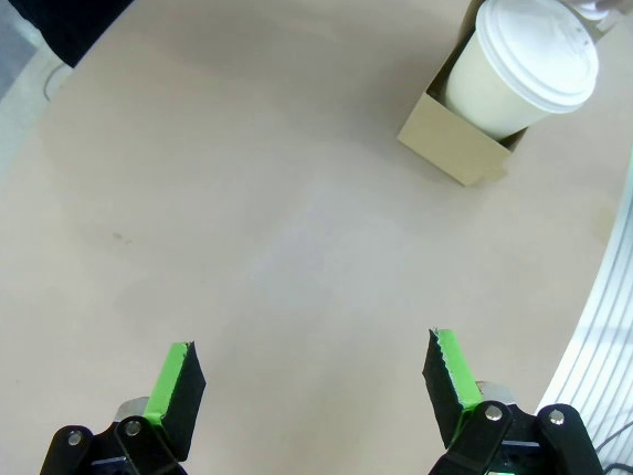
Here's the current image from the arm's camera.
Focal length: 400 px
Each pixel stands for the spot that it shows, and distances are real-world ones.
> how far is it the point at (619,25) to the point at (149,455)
approx. 719 millimeters
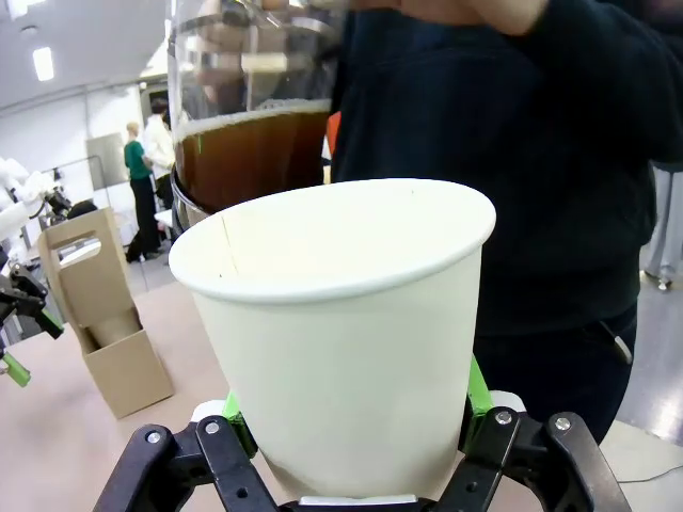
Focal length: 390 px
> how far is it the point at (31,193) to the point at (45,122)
approx. 4366 millimeters
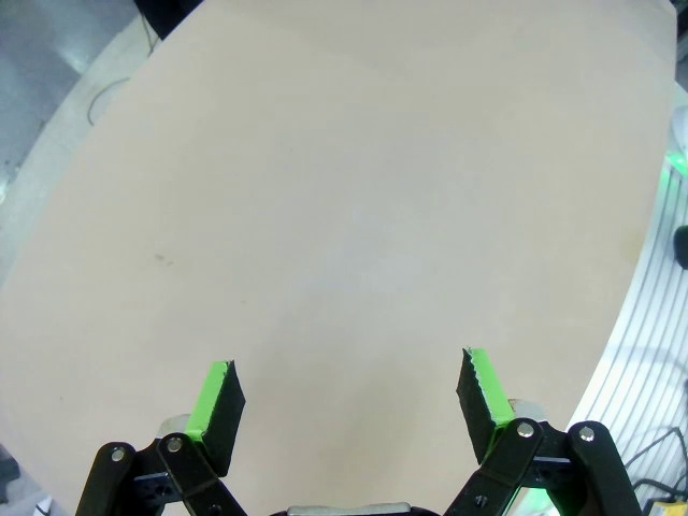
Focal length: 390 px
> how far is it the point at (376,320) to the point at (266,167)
approx. 178 millimeters
